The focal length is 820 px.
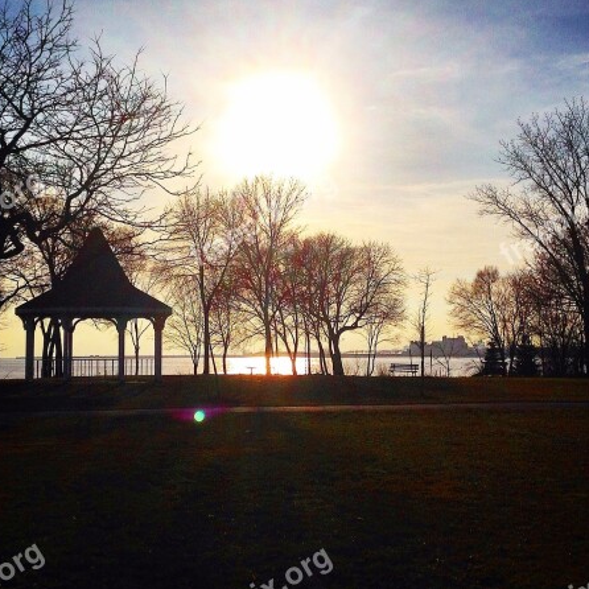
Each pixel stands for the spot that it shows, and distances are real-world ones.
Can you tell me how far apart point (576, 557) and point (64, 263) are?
26.1m

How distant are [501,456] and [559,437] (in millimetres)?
2989

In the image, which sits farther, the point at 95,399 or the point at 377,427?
the point at 95,399

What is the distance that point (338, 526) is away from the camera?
10.4 m

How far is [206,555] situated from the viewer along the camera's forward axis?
30.6ft

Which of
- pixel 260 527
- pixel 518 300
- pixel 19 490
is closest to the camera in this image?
pixel 260 527

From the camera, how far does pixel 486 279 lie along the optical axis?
7828cm

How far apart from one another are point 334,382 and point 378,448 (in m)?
17.8

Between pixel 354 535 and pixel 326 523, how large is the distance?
0.58 metres

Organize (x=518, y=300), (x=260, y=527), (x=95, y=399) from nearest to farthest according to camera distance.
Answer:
(x=260, y=527) < (x=95, y=399) < (x=518, y=300)

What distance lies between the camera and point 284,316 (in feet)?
195

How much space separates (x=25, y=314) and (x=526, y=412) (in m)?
18.4

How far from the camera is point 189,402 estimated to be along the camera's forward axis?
25527 mm

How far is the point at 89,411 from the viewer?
22893mm

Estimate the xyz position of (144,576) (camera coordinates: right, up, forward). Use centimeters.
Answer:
(-157, -295, 868)

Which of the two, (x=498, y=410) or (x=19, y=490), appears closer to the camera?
(x=19, y=490)

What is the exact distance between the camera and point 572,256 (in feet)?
147

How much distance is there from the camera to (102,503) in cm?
1140

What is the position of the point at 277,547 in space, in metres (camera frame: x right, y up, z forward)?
(-0.19, -2.94, 9.62)

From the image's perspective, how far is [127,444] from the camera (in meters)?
16.4

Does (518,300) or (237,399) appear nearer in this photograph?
(237,399)

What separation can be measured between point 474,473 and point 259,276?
41.1 m

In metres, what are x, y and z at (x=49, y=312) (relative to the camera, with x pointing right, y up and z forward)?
(-9.00, -0.65, 30.06)
